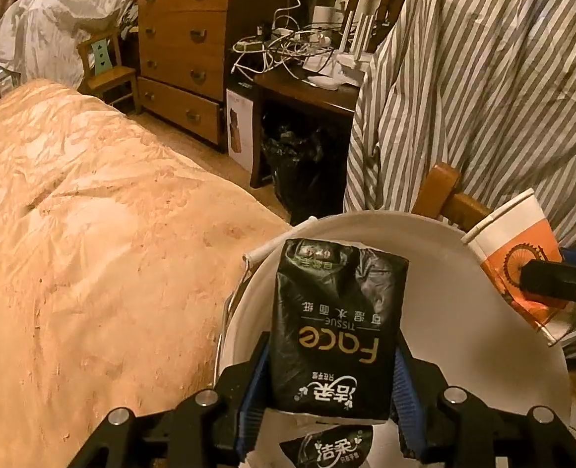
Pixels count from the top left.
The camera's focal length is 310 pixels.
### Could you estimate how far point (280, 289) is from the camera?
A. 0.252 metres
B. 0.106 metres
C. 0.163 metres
B. 0.106 metres

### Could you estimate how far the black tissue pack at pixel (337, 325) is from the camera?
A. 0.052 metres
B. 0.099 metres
B. 0.099 metres

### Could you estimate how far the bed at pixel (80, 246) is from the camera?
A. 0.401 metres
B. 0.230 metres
B. 0.230 metres

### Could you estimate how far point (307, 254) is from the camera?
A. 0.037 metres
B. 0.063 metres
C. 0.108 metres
C. 0.108 metres

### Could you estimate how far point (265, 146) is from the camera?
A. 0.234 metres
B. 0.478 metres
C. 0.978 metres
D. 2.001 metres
C. 0.978 metres

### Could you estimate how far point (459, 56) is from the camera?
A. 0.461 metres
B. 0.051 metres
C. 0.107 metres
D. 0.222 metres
A. 0.461 metres

